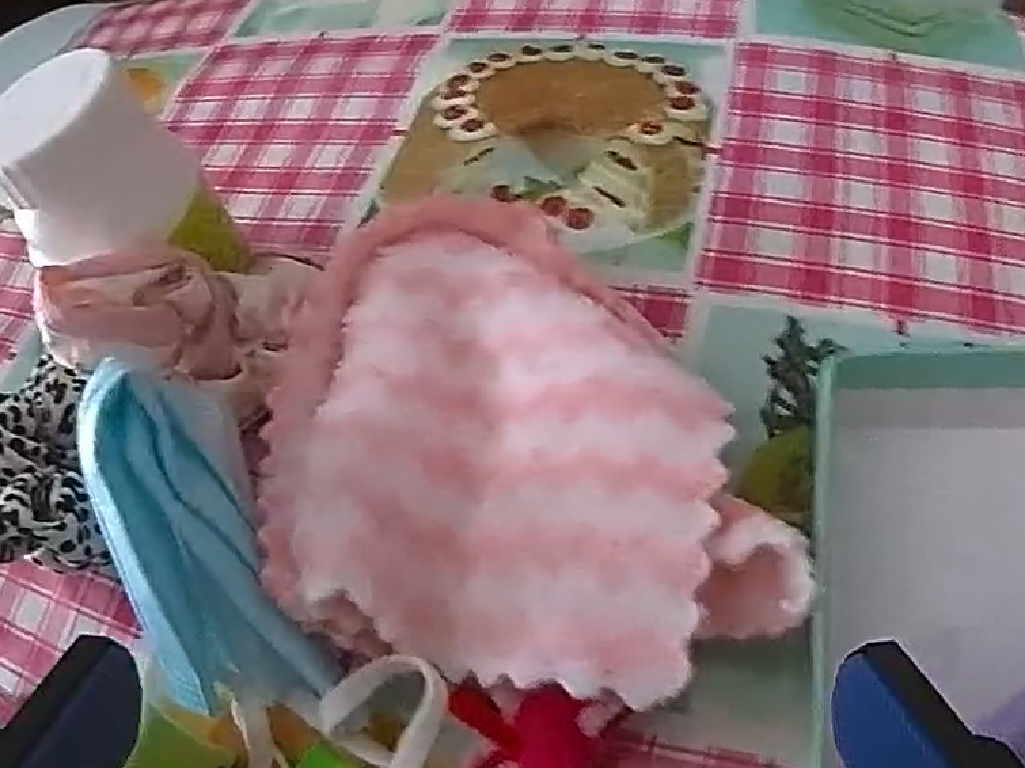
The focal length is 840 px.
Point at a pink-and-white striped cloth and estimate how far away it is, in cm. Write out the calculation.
Location: (507, 448)
Edges: (360, 635), (663, 340)
Size in pixels = sqrt((663 - 360)^2 + (635 - 340)^2) = 423 px
True size ≈ 9.6 cm
Distance = focal length * true size / size in pixels = 840 * 9.6 / 423 = 19.1 cm
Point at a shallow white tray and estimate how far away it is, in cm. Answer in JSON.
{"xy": [1009, 421], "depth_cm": 18.7}
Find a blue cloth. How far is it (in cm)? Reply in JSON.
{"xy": [181, 529], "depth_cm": 16.1}
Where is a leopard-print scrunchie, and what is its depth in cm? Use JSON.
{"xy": [18, 475], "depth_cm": 19.6}
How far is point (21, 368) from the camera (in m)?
0.287
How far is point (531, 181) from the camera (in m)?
0.277
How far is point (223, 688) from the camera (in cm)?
17.8
